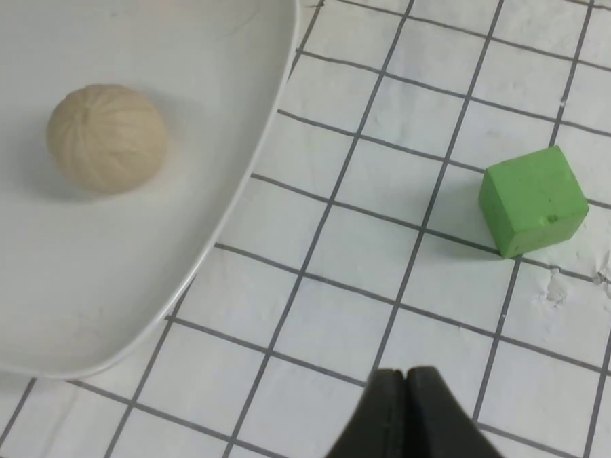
If the plate at (x=64, y=263) were pushed directly toward the centre of the photo, which way would it move in the image, right or left? -> right
If you were moving the green cube at (x=531, y=197) instead, would you move it left or right, as the camera sees it, to put it dead centre? -> left
